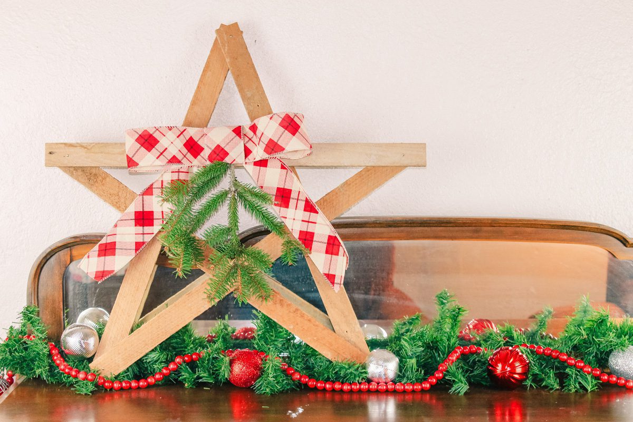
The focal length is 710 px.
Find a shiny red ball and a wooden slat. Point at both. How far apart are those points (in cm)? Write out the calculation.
Shiny red ball: pixel (508, 367), depth ~ 109.7 cm
Wooden slat: pixel (313, 161), depth ~ 115.9 cm
Offset across the image ~ 44.0 cm
Depth offset = 115.9 - 109.7 = 6.2 cm
Straight-line distance = sqrt(offset across the image**2 + depth offset**2) = sqrt(44.0**2 + 6.2**2) = 44.4 cm
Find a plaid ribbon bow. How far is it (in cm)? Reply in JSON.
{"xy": [231, 151], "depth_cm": 114.4}
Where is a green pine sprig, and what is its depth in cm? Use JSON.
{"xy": [222, 237], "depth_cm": 109.1}
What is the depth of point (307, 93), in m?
1.270
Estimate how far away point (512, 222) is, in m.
1.271
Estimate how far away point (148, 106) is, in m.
1.264
